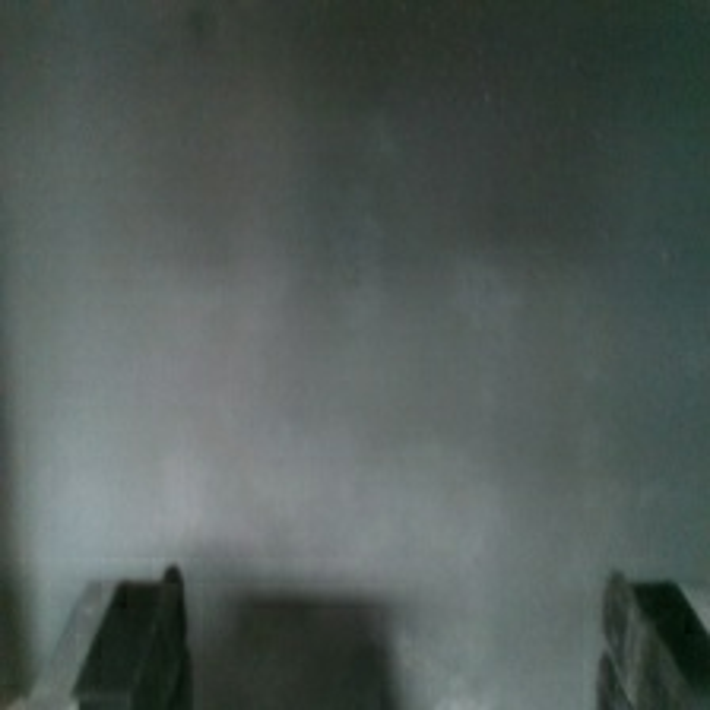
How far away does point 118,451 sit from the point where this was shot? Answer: I'd estimate 12.2 centimetres.
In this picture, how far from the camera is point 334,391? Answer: 12.2 centimetres.
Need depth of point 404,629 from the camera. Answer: Somewhere near 13.3 centimetres.
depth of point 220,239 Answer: The camera is 11.5 centimetres from point 220,239.
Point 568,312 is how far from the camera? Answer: Roughly 12.0 centimetres from the viewpoint.
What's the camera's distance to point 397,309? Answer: Roughly 11.9 centimetres from the viewpoint.
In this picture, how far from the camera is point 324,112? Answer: Roughly 11.1 centimetres from the viewpoint.
